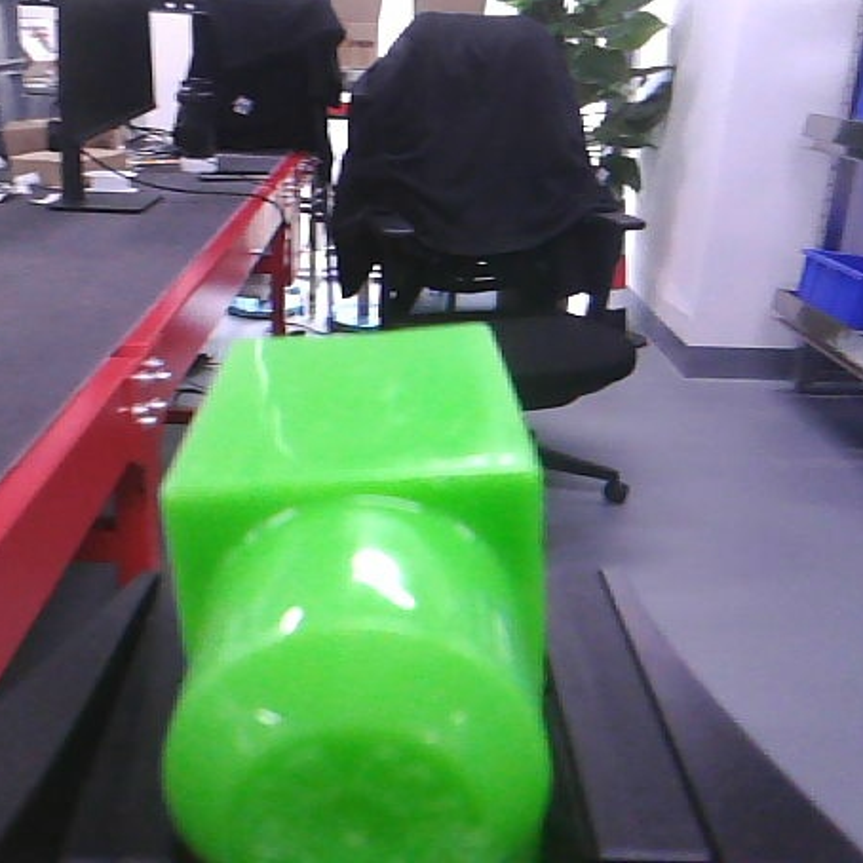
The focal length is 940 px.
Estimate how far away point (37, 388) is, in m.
0.910
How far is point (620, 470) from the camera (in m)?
2.369
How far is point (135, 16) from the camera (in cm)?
178.4
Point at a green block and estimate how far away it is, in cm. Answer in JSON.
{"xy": [354, 580], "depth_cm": 8.0}
